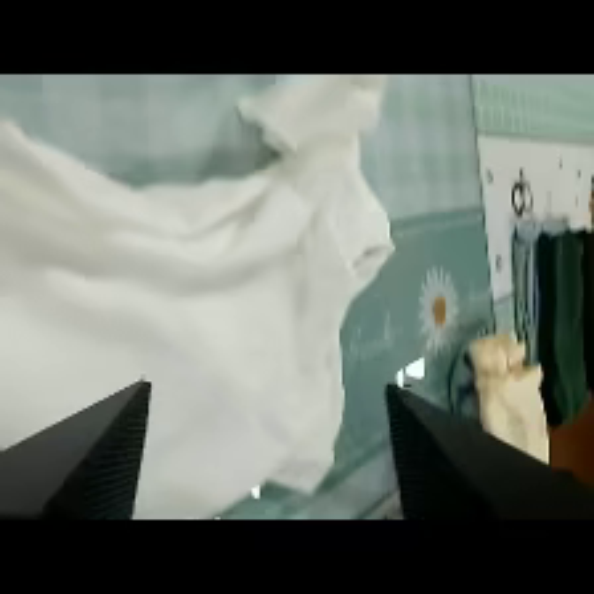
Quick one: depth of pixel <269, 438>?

~0.529 m

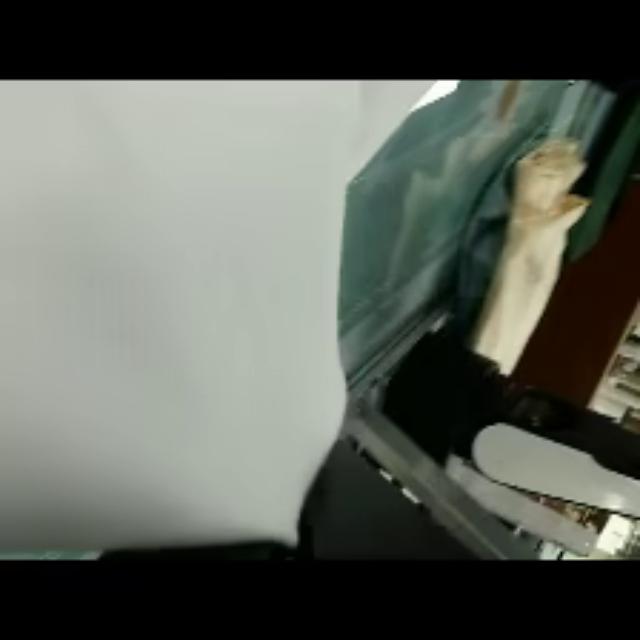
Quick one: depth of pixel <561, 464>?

~0.568 m

